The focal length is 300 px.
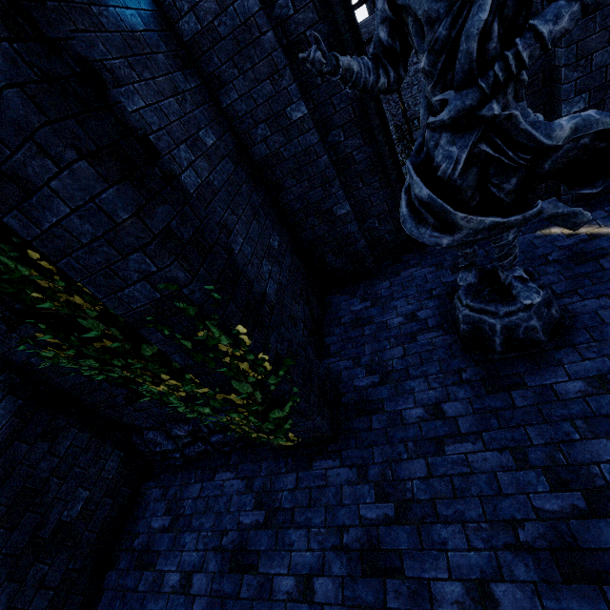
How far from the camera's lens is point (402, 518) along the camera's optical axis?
2.86 m

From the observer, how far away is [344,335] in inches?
193

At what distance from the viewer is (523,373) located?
3240 millimetres

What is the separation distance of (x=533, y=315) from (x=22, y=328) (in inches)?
208

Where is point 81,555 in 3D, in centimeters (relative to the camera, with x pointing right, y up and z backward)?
(-279, -312, -380)

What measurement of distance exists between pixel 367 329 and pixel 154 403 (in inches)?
125

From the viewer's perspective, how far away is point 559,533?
2.32 m

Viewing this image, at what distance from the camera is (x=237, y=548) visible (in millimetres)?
3379

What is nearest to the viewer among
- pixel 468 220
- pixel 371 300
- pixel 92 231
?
pixel 92 231

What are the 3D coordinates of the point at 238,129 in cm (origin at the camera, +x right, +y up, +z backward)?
(-91, 242, -420)

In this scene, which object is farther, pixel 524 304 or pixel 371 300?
pixel 371 300

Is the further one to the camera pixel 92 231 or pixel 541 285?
pixel 541 285

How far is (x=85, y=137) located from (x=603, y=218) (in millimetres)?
5807

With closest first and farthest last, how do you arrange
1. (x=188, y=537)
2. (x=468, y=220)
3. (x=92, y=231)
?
1. (x=92, y=231)
2. (x=468, y=220)
3. (x=188, y=537)

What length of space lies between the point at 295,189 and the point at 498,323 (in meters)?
3.29

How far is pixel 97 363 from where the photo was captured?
10.4ft

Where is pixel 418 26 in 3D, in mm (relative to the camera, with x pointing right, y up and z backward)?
(750, 1835, -2008)

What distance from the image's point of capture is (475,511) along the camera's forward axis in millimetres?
2646

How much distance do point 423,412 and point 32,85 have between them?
4.08 metres

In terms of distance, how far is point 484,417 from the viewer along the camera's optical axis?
10.2 feet

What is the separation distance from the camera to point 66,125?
168cm

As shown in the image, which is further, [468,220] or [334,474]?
[334,474]

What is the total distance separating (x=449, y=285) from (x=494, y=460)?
251 centimetres
